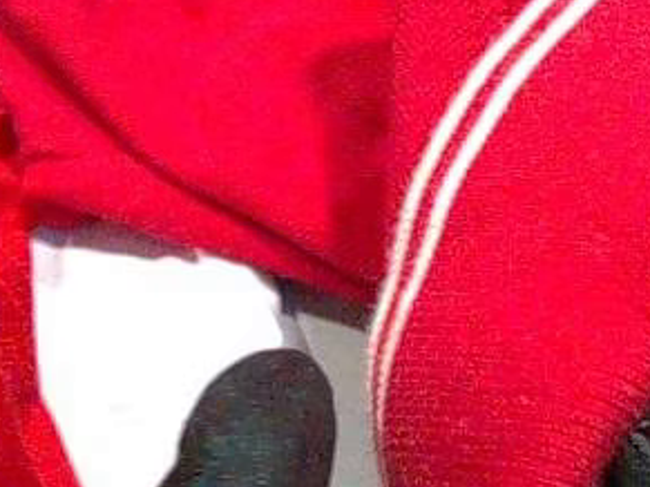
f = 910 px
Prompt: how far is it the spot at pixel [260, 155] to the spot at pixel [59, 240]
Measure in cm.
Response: Roughly 4.3 cm.

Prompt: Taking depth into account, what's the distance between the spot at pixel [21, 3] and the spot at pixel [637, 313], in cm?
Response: Roughly 16.4 cm.

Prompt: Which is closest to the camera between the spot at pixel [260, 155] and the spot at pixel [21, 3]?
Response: The spot at pixel [260, 155].

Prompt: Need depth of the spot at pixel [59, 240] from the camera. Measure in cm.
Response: Roughly 17.8 cm.

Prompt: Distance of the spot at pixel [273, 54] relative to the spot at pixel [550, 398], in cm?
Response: Roughly 12.6 cm.

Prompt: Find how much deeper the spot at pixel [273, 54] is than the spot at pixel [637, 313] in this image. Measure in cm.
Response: Roughly 11.1 cm.

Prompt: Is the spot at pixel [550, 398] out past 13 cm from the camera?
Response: No.

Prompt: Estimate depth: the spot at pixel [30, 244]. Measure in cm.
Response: Roughly 17.9 cm.

